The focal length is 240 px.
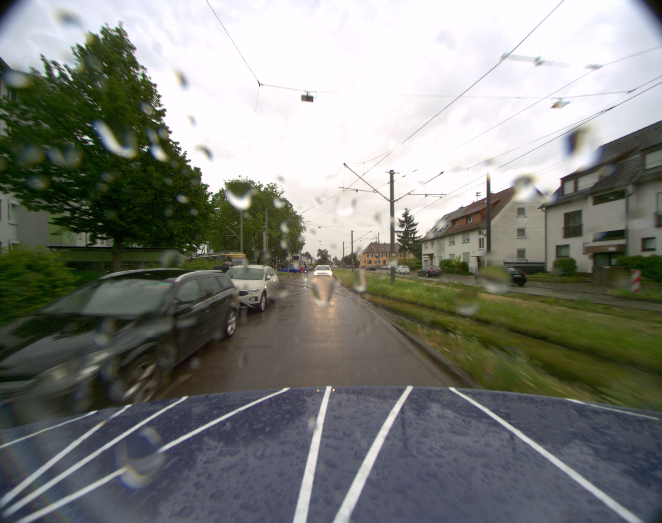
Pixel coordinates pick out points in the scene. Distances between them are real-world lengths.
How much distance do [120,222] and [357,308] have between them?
35.4 ft

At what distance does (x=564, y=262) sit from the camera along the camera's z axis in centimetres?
1954

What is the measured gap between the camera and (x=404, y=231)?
58265 mm

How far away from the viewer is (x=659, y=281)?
1460cm

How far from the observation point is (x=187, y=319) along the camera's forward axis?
358 cm

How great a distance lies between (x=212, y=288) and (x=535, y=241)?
3832cm

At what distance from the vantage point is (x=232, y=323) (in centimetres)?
534

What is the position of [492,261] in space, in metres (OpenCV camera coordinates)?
(17.04, 0.05, 25.52)

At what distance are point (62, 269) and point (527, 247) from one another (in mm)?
40015

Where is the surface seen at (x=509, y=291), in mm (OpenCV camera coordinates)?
(10366, 1739, 14004)

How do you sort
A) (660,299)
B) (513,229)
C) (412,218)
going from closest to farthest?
(660,299), (513,229), (412,218)

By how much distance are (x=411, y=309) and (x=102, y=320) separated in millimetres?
7775

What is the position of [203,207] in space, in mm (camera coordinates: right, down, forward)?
(-6225, -2638, 11722)

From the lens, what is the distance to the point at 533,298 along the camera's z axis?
10.3 meters

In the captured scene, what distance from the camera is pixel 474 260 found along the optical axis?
110ft

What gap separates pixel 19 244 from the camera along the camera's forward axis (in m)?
16.4

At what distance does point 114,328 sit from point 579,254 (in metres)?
28.7

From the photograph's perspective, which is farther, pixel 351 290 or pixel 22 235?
pixel 22 235

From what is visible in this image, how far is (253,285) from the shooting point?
820 centimetres

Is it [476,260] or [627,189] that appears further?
[476,260]

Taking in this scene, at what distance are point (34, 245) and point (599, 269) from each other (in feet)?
127

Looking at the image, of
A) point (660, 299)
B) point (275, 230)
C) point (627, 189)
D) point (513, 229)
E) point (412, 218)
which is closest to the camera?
point (660, 299)

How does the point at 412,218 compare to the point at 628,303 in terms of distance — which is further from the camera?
the point at 412,218
